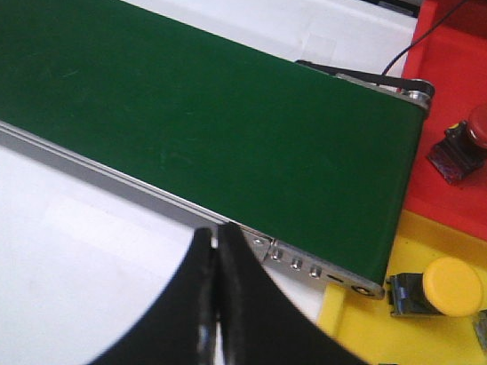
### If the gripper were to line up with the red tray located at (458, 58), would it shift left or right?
right

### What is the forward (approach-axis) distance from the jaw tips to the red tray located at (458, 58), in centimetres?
~35.5 centimetres

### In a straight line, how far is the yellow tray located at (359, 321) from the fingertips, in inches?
~10.7 inches

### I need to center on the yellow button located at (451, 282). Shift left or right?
right

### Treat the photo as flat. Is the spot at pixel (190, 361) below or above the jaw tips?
below

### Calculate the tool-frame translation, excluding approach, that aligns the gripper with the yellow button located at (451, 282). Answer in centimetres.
15.0 centimetres to the right and 11.2 centimetres down

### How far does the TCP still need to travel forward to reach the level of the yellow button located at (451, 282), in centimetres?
~13.1 centimetres

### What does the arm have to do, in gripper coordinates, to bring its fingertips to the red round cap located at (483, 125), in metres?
0.203 metres to the right, 0.033 metres down and 0.213 metres forward

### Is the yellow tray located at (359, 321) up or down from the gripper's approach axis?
down

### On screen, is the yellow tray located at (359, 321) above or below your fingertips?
below

